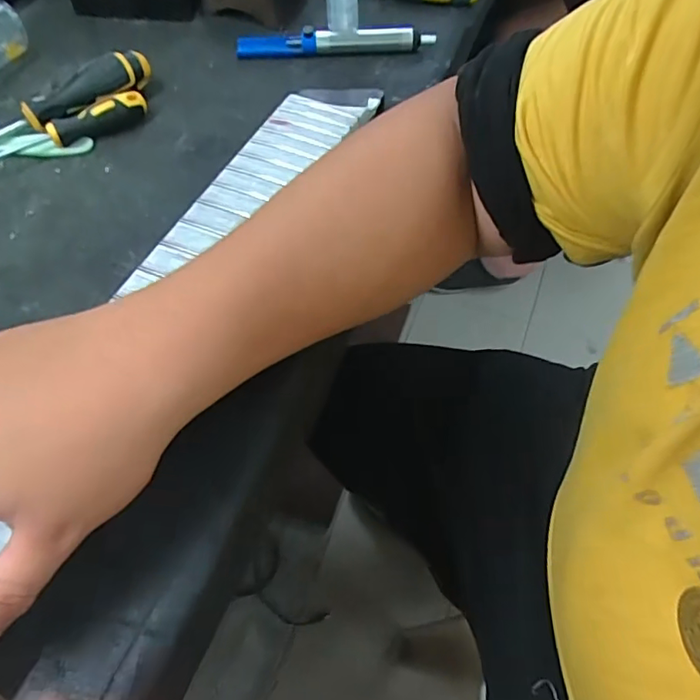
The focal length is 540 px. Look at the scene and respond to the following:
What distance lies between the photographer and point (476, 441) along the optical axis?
53.7cm

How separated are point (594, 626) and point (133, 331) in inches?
12.57

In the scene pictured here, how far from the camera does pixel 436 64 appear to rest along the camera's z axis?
1.568ft

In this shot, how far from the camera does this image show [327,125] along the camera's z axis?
1.311ft

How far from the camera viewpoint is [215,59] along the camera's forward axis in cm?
48.9

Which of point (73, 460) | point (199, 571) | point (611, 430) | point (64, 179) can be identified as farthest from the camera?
point (64, 179)

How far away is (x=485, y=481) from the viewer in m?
0.539

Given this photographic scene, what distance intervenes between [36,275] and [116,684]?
0.848 feet

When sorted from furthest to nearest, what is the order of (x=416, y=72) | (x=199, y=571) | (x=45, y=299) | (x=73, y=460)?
(x=416, y=72) > (x=45, y=299) > (x=199, y=571) > (x=73, y=460)

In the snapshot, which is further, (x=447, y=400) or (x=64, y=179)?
(x=447, y=400)

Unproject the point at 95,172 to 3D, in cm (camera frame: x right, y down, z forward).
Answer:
(-20.0, -14.0, 41.9)

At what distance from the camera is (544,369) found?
21.74 inches

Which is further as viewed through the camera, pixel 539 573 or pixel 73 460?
pixel 539 573

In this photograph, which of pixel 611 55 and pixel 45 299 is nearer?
pixel 611 55

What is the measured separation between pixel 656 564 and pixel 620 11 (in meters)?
0.269

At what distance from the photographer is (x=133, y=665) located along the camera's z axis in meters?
0.251

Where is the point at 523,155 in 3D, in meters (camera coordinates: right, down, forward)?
(0.091, -0.103, 0.282)

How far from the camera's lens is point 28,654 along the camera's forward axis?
25.1 centimetres

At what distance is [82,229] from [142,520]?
22.2 cm

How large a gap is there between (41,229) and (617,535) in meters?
0.427

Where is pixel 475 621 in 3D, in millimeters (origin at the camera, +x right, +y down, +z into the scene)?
(118, 256, 515)

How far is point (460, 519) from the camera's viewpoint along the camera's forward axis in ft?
1.773

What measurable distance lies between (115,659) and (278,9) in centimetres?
55.1
